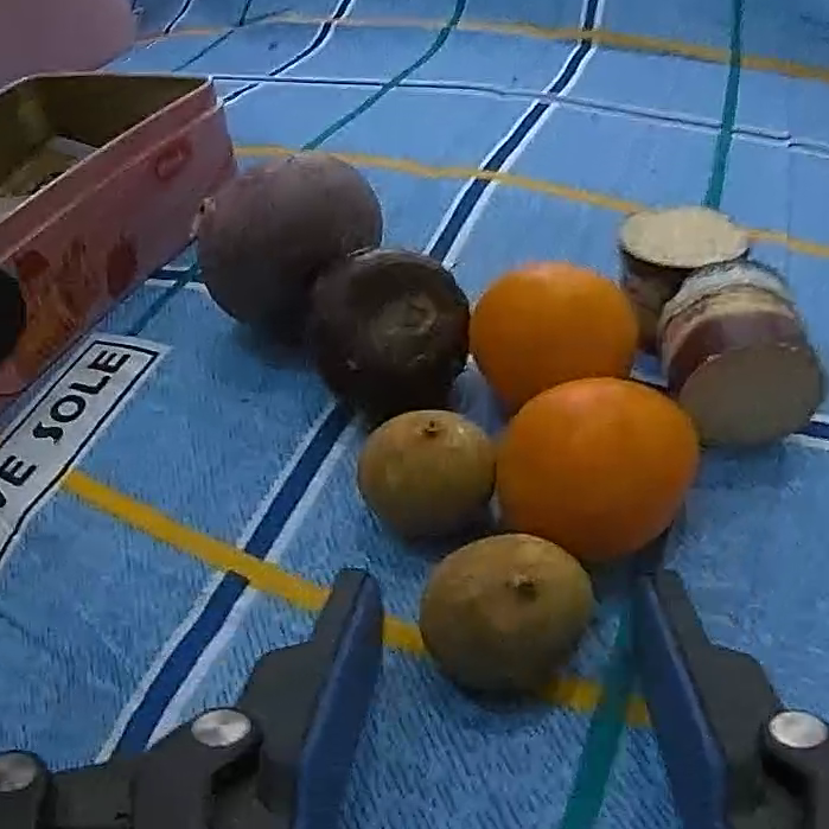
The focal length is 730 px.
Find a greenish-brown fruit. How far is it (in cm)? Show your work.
Position in the image: (509, 610)
Opposite edges: (429, 577), (575, 651)
Span in pixels = √((575 - 429)² + (651 - 577)²) = 164 px
Actual span ≈ 2.7 cm
Distance = focal length · actual span / span in pixels = 730 · 2.7 / 164 = 12.0 cm
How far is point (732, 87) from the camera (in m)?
0.30
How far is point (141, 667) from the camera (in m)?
0.12
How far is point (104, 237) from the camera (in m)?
0.20
